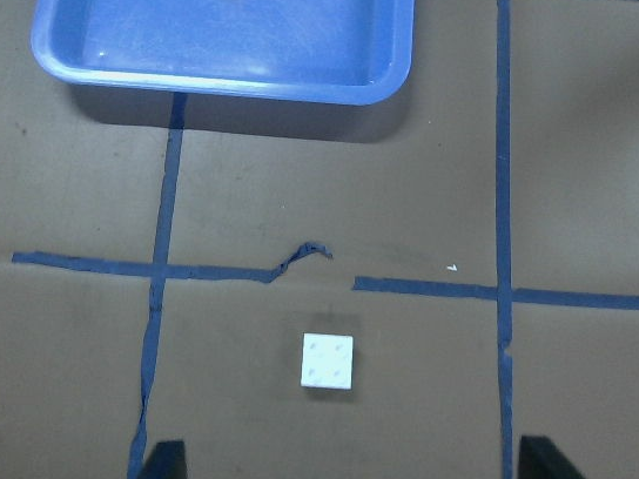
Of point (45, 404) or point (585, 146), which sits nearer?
point (45, 404)

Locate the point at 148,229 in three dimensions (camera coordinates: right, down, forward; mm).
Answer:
(-120, -7, 381)

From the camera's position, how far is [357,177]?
0.395m

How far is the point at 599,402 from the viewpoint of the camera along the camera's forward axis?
365 millimetres

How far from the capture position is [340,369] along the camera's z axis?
345mm

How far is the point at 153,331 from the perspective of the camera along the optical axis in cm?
36.6

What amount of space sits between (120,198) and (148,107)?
72 millimetres

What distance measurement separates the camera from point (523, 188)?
39.8 centimetres

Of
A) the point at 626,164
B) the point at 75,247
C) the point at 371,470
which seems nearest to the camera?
the point at 371,470

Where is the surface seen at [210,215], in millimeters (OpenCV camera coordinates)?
(-77, -17, 385)

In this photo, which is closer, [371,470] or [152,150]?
[371,470]

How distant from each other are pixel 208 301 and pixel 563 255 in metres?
0.250

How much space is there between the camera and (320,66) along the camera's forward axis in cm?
41.5

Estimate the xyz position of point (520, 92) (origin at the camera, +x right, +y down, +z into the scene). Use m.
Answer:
(0.151, -0.110, 0.416)

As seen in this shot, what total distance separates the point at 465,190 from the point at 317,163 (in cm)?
10.8

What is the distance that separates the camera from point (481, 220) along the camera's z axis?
0.391 meters

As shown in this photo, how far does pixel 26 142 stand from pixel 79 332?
0.145m

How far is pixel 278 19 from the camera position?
1.387 feet

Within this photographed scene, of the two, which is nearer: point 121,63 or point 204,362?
point 204,362

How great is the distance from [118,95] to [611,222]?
1.212 feet

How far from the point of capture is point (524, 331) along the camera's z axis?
374 mm

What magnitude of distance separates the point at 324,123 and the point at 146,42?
15.0 cm

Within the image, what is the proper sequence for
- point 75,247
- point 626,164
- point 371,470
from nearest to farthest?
point 371,470
point 75,247
point 626,164
